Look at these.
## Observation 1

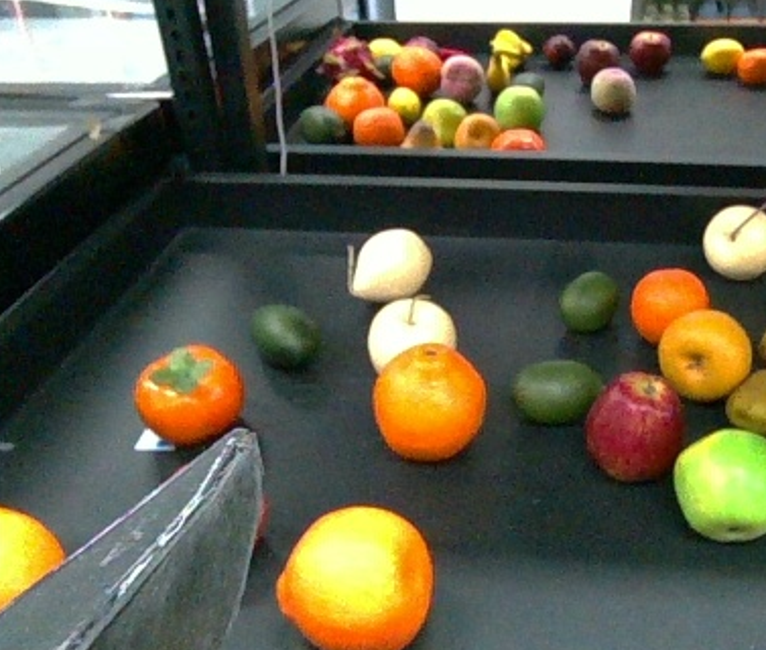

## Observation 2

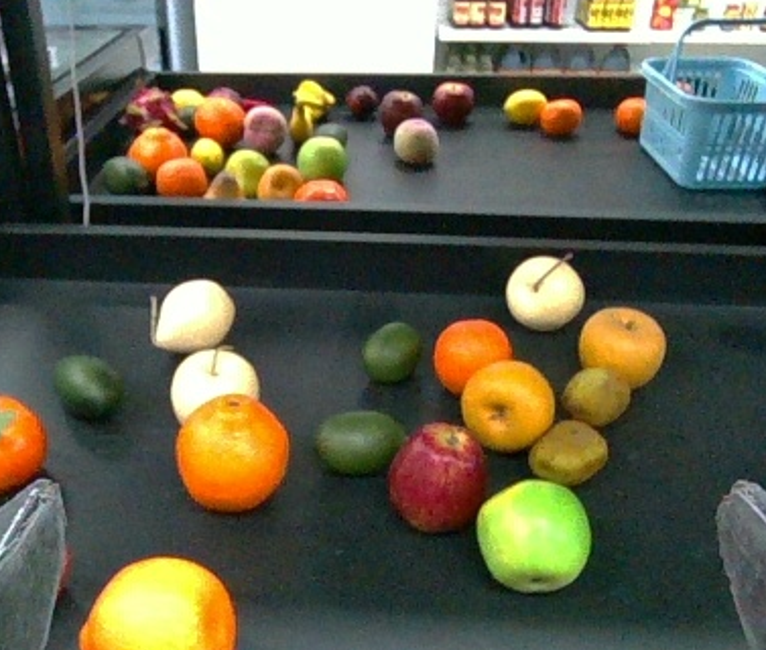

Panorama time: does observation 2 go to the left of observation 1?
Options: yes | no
no

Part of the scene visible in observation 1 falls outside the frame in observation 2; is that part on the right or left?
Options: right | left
left

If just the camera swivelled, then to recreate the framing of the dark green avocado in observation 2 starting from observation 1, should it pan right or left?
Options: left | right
right

